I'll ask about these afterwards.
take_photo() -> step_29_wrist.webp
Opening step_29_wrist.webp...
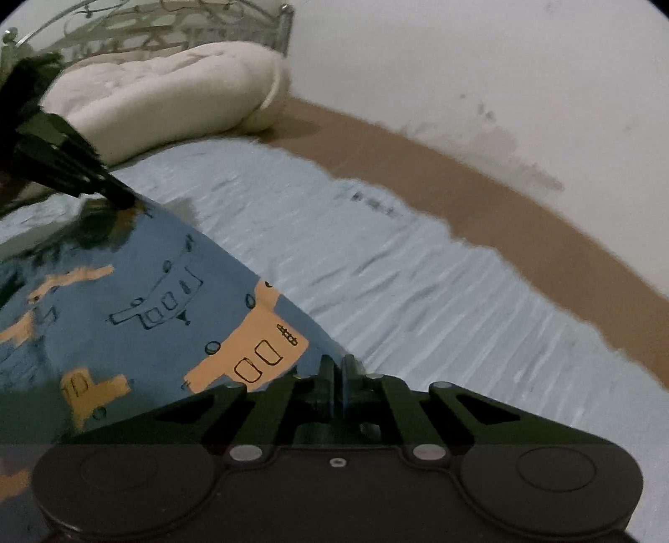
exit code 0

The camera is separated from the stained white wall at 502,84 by 82.3 centimeters.
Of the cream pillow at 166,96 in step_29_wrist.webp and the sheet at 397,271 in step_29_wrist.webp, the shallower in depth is the sheet.
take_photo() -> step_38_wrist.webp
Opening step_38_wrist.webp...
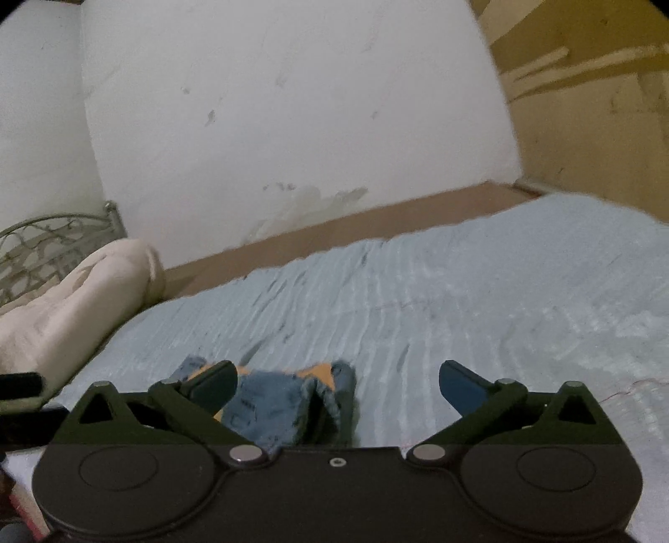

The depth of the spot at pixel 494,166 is 122.9 centimeters.
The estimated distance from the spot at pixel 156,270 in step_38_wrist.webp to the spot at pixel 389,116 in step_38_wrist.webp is 114.6 centimeters.
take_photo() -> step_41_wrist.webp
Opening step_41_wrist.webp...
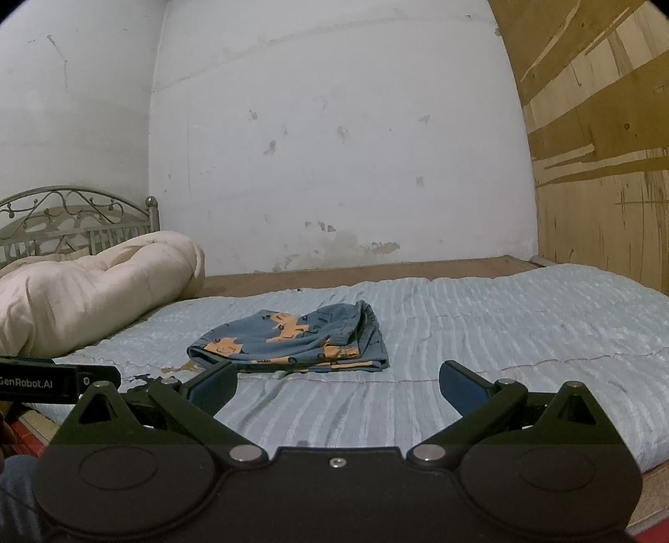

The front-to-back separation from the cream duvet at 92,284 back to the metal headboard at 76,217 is 63.2 centimeters.
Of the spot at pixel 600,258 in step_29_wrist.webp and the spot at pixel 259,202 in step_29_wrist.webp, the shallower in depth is the spot at pixel 259,202 in step_29_wrist.webp.
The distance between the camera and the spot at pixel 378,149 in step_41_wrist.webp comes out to 148.4 centimeters.
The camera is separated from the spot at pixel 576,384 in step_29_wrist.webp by 22.4 centimeters.
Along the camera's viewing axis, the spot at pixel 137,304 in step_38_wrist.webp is 87.2 centimeters out.
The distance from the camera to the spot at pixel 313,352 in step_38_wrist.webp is 34.2 centimeters.
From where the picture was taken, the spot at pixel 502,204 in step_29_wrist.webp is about 76.4 centimeters away.
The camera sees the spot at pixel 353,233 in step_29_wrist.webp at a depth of 37.2 centimeters.
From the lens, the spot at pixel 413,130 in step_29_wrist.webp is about 115.1 centimeters away.
